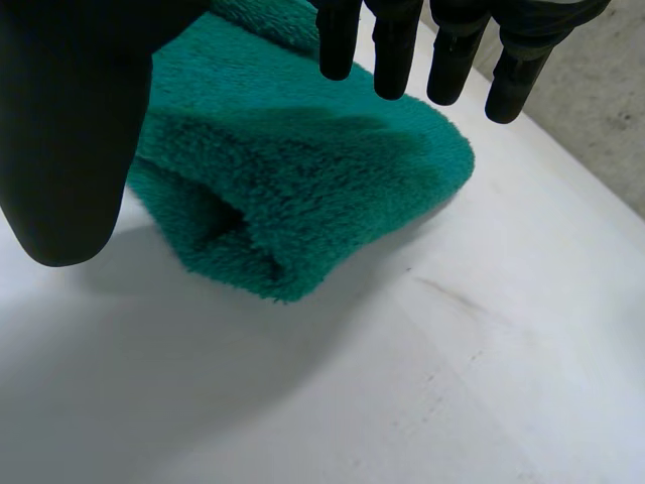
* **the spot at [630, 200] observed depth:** 54.6 centimeters
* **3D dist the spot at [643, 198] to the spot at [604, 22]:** 23.9 centimeters
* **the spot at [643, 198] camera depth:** 53.5 centimeters
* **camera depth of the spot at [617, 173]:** 54.8 centimeters
